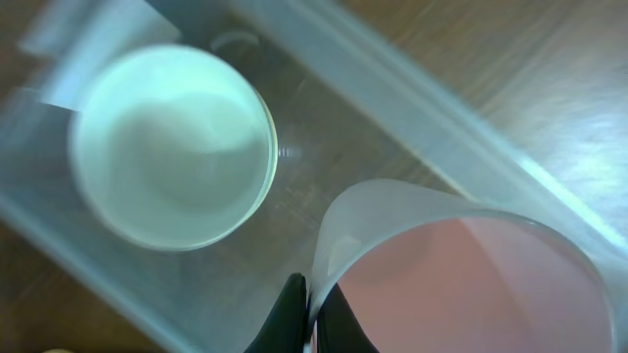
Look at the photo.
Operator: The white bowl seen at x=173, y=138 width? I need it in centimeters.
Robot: 11.9 centimeters
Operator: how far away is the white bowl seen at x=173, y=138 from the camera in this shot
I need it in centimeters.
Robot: 22.1 centimeters
